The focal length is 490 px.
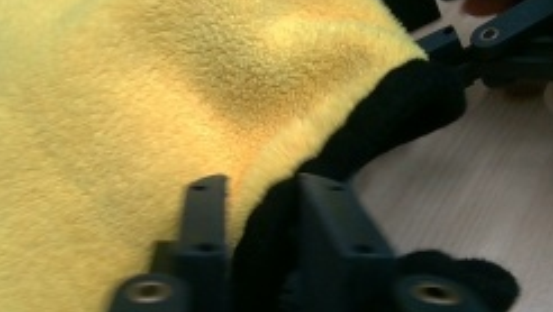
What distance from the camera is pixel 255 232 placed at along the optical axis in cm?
9.6

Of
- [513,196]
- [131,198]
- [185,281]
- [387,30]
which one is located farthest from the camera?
[513,196]

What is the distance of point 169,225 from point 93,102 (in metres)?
0.039

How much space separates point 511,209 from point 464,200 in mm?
17

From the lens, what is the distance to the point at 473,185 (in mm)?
190

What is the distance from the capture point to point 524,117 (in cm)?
22.0

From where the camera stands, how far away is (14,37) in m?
0.115

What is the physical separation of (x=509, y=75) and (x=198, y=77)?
0.098 m

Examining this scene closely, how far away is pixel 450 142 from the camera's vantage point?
0.203m

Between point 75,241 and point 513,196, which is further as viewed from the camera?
point 513,196

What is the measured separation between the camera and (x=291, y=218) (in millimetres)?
98

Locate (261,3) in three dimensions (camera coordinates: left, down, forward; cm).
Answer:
(0.4, -3.8, 12.6)

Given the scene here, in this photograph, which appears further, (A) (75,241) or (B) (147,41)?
(B) (147,41)

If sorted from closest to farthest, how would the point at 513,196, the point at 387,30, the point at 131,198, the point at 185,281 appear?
1. the point at 185,281
2. the point at 131,198
3. the point at 387,30
4. the point at 513,196

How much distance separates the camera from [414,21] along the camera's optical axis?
0.191 metres

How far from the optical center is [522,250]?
174mm

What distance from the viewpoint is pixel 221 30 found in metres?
0.120

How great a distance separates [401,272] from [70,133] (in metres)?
0.077

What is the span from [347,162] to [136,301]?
0.055m

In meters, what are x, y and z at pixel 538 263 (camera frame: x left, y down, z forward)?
(-0.086, 0.036, 0.172)

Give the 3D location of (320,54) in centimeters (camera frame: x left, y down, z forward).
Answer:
(-0.9, -2.2, 11.0)

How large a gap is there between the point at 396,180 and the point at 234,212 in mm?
101
